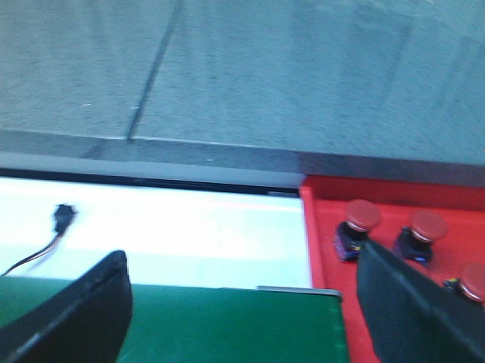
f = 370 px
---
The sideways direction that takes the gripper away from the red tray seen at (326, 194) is left.
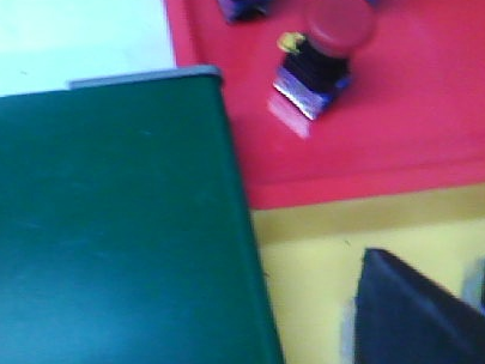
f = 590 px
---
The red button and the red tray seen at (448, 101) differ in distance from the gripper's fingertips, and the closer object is the red button.
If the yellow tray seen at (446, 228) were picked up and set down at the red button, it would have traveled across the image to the left.
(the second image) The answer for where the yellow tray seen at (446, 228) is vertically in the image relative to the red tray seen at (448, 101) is down.
